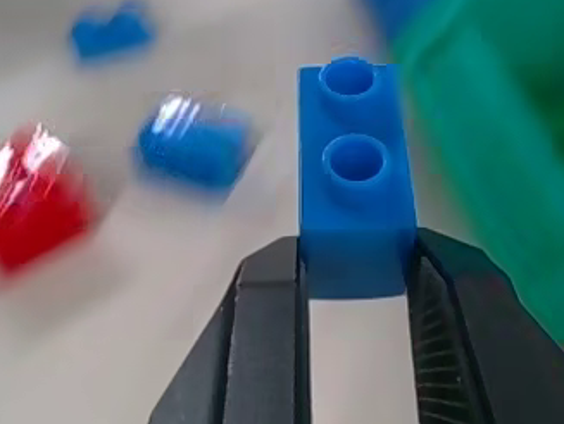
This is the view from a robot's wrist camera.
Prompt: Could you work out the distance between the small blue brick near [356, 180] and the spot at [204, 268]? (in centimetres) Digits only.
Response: 11.0

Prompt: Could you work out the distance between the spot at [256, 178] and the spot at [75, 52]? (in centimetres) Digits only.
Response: 10.0

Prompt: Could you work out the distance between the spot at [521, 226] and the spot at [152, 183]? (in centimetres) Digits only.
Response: 12.1

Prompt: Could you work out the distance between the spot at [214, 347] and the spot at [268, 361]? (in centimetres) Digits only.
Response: 0.7

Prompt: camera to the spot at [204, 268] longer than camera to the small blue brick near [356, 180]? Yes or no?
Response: Yes.

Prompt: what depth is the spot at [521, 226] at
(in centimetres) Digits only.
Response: 15.9

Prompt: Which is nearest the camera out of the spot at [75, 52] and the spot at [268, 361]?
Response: spot at [268, 361]

